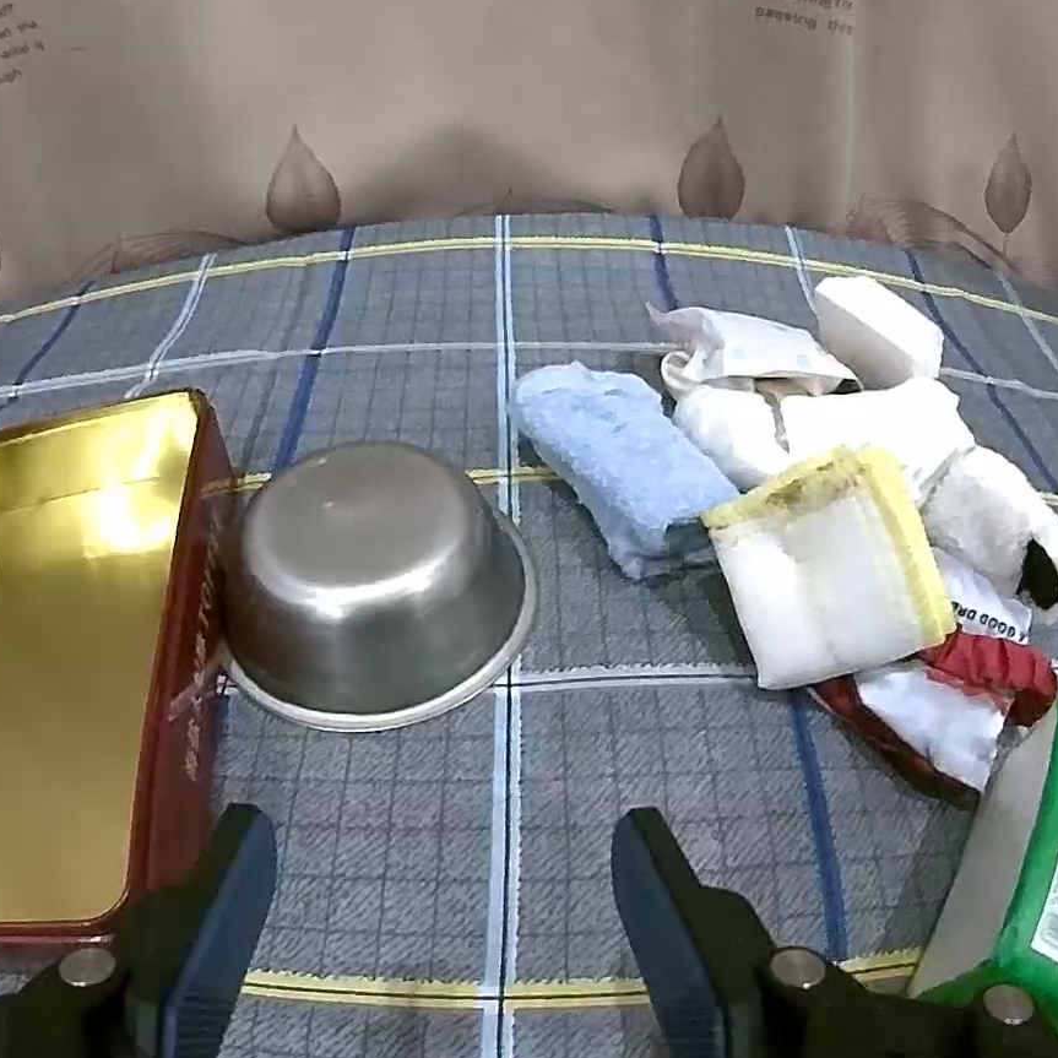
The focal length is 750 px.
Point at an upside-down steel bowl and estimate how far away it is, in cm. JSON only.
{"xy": [375, 581], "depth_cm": 24.4}
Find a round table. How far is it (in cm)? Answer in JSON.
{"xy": [504, 753], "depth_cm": 24.4}
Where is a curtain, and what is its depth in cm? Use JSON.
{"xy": [455, 17], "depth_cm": 35.7}
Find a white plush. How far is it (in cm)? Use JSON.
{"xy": [982, 495], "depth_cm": 24.5}
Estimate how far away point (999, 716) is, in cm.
21.0
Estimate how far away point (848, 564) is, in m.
0.218
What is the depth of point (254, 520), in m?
0.265
